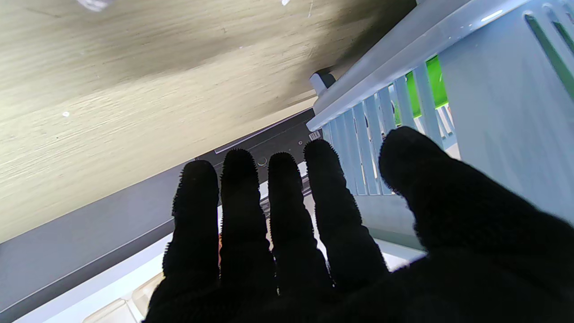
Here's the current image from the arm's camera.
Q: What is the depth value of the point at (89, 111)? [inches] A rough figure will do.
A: 6 in
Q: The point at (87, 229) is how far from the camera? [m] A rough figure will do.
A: 0.45 m
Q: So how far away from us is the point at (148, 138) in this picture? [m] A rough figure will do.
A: 0.26 m
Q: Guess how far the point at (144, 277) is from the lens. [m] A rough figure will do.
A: 0.46 m
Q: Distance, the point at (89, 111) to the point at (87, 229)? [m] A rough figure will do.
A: 0.41 m
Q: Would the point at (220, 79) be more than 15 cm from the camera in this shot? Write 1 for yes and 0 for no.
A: 1
